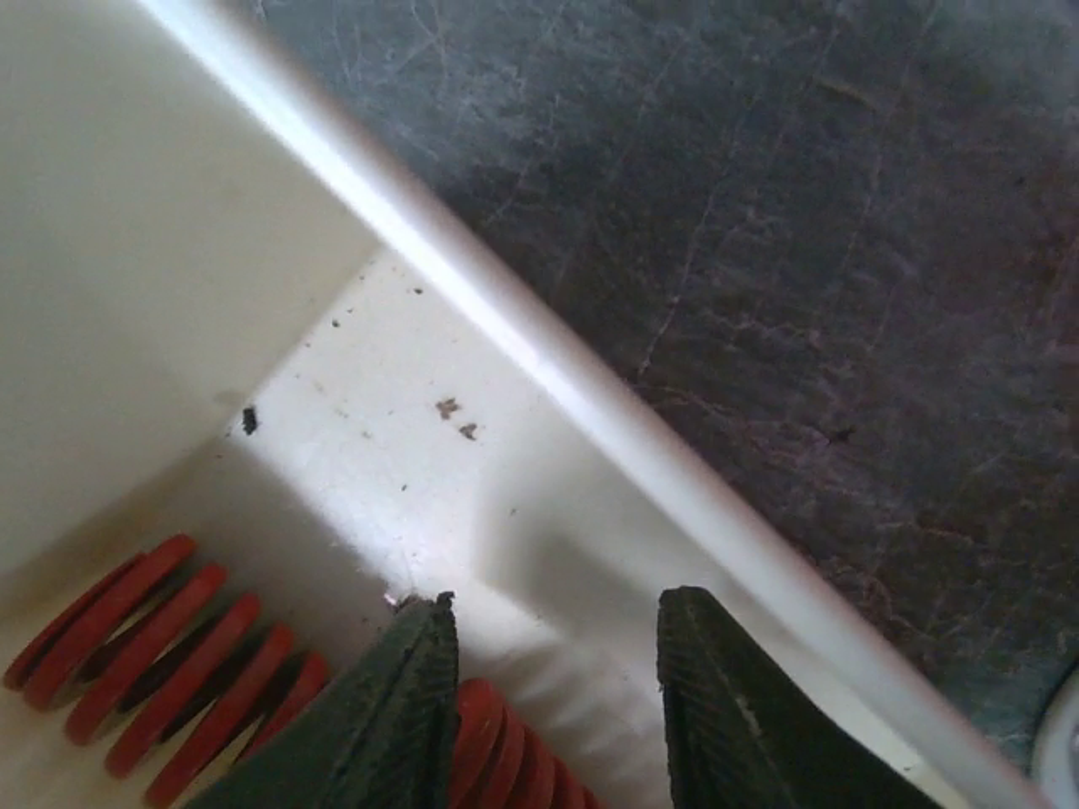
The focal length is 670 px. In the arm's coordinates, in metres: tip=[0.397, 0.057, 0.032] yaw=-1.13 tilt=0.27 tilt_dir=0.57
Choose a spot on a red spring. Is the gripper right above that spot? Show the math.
Red spring: pixel (503, 767)
Spot straight below the gripper: (537, 579)
Error right in the image ~ -0.005 m
Error up in the image ~ -0.025 m
Image right, in the arm's axes = (cos(yaw), sin(yaw)) = (cos(-1.13), sin(-1.13)) = (0.427, -0.904)
Image up, in the arm's axes = (-sin(yaw), cos(yaw)) = (0.904, 0.427)
Move = error right * image right + error up * image up = -0.005 * (0.427, -0.904) + (-0.025) * (0.904, 0.427) = (-0.025, -0.006) m
New position = tip + move = (0.397, 0.057) + (-0.025, -0.006) = (0.372, 0.051) m
Distance to move = sqrt((-0.025)**2 + (-0.006)**2) = 0.026 m
Lined up (within 0.02 m)? 0.026 >= 0.02, so no
